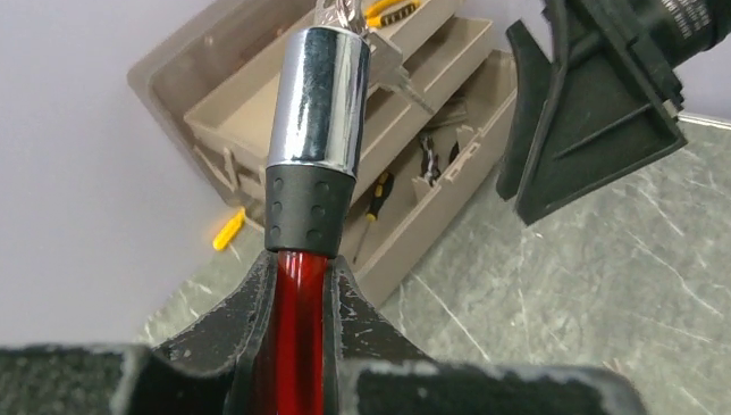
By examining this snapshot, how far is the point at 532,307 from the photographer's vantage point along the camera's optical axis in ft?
1.932

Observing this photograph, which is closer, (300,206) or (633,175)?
(300,206)

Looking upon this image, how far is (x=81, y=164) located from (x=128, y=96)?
0.104m

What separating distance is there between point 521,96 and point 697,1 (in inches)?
4.39

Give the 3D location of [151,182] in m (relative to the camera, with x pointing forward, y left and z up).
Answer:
(0.665, 0.300, 0.035)

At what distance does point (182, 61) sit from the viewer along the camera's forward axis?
1.936ft

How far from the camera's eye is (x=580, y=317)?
0.567 m

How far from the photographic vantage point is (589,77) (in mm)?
246

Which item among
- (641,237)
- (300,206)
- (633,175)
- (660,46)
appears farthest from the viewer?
(633,175)

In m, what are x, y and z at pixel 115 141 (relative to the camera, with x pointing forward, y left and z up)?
(0.606, 0.322, 0.085)

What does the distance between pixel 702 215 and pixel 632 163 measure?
1.478 ft

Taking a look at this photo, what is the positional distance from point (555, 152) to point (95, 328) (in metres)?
0.665

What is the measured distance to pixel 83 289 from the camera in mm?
637

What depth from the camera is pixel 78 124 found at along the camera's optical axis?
1.850 ft

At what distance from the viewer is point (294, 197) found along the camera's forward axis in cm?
12.3

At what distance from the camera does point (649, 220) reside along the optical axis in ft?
2.040

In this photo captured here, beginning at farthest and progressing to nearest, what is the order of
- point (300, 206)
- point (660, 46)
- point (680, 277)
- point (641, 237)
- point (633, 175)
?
point (633, 175)
point (641, 237)
point (680, 277)
point (660, 46)
point (300, 206)

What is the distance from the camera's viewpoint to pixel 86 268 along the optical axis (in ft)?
2.074

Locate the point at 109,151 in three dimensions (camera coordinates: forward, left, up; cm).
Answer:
(60.5, 32.9, 7.1)

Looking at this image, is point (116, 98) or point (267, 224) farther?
point (116, 98)

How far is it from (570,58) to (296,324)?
0.209 metres

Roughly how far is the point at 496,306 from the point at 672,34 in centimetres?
39.9

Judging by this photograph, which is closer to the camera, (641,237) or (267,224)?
(267,224)
